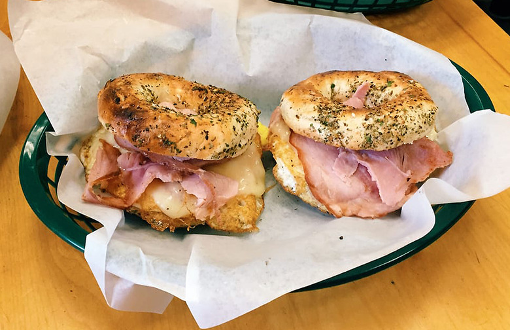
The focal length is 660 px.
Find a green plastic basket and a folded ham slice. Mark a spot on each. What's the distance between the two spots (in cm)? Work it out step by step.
Green plastic basket: at (78, 223), depth ≈ 37.9 cm
Folded ham slice: at (366, 174), depth ≈ 39.2 cm
Gap in the image plane ≈ 17.0 cm
Depth gap = 39.2 − 37.9 = 1.3 cm
Distance = √(gap in the image plane² + depth gap²) = √(17.0² + 1.3²) = 17.0 cm
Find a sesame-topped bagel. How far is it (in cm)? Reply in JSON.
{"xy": [178, 116], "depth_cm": 36.7}
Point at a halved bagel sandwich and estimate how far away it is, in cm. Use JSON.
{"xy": [176, 153], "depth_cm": 35.8}
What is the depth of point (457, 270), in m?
0.360
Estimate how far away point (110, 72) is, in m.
0.422
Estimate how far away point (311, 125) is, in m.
0.382
